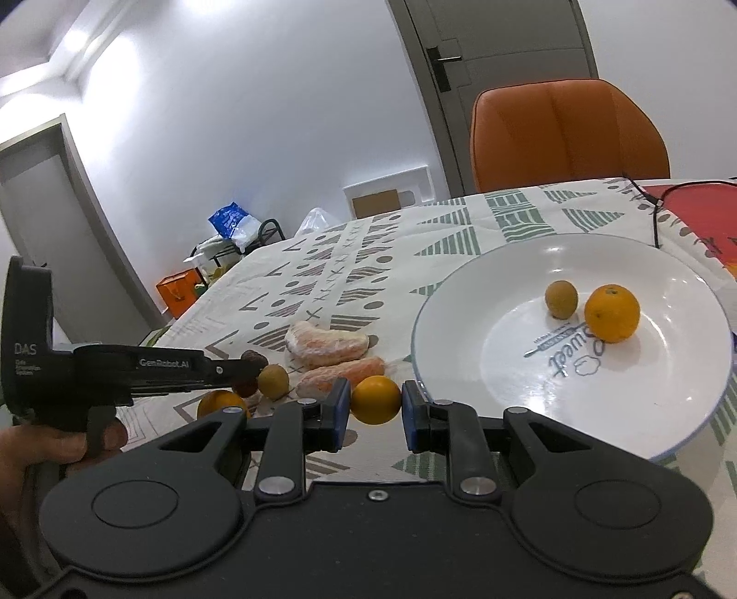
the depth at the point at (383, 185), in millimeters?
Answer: Looks like 1677 millimeters.
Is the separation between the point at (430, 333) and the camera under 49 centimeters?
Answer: Yes
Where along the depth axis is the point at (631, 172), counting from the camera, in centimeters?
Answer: About 56.6 centimeters from the camera.
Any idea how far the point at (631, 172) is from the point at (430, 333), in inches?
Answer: Straight line: 27.7 inches.
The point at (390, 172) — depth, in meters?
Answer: 1.660 meters, roughly.
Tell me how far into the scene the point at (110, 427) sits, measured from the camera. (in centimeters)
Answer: The camera is 15.1 centimeters from the point at (110, 427).
